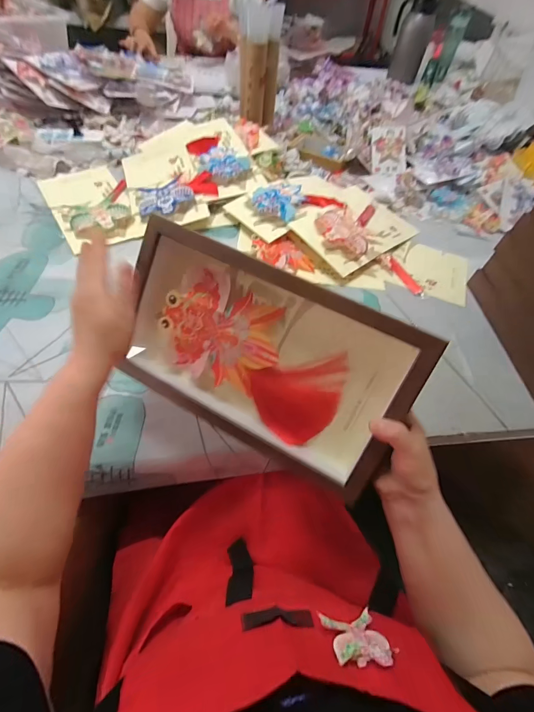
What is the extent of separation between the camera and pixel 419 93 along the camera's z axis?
1.256 m

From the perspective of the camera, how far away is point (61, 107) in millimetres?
936

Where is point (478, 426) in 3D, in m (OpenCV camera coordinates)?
(0.365, 0.121, 0.553)

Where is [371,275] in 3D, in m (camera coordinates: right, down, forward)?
(0.233, -0.180, 0.713)

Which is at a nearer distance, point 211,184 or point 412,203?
point 211,184

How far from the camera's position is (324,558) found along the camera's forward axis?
1.533ft

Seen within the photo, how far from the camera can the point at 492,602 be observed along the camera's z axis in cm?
31.8

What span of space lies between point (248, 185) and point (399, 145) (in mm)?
545

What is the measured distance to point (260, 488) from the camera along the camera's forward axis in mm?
510

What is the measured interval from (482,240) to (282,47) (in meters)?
1.131

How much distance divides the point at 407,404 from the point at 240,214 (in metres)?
0.621

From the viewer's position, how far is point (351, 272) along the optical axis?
0.673 meters

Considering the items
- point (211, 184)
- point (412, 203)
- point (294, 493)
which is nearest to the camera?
point (294, 493)

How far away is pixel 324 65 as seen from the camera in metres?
1.388

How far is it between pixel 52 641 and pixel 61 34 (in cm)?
187.7

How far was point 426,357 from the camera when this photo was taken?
30.2 centimetres

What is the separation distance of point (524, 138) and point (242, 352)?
1.295m

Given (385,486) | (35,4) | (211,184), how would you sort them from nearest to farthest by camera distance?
(385,486)
(211,184)
(35,4)

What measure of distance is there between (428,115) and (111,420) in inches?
60.19

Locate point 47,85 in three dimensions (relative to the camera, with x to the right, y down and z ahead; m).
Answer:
(-0.619, -0.761, 0.903)

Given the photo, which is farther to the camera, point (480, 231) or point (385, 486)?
point (480, 231)

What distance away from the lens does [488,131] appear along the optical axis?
1.037 m
